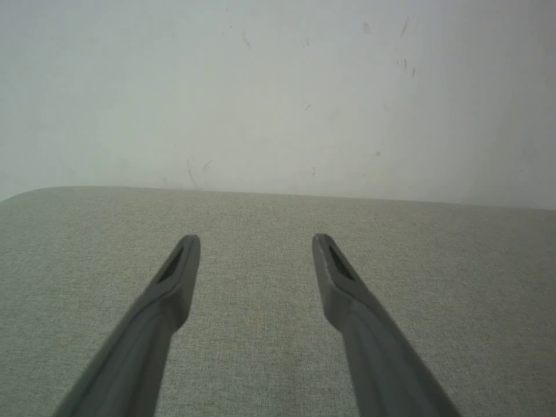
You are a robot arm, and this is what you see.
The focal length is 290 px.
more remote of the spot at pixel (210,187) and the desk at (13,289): the spot at pixel (210,187)
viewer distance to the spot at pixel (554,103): 54.1 centimeters
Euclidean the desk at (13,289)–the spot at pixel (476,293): 45.3 centimeters
